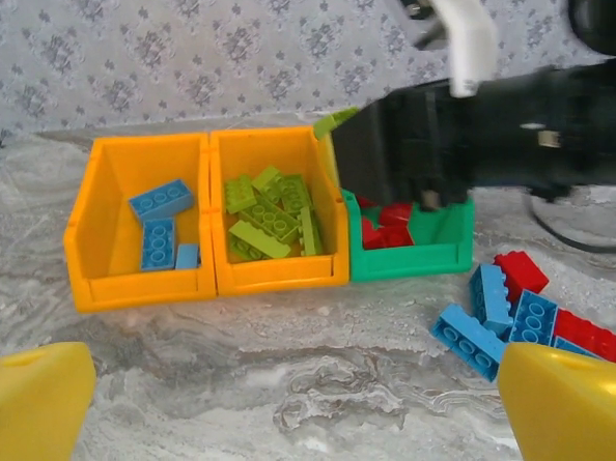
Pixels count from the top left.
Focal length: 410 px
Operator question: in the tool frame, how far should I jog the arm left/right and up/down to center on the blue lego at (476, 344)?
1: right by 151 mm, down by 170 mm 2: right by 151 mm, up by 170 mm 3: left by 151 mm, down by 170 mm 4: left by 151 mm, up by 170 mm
1
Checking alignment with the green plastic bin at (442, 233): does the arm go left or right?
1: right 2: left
1
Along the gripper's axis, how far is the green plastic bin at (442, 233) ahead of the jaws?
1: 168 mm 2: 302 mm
2
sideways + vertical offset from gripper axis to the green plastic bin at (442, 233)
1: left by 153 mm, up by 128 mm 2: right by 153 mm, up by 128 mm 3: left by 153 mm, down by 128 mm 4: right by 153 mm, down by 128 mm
4
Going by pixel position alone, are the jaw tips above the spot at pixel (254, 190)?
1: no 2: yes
1
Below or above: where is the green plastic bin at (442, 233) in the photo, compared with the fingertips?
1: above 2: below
1
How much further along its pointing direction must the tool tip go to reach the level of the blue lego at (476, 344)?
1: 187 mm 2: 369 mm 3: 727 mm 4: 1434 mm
1
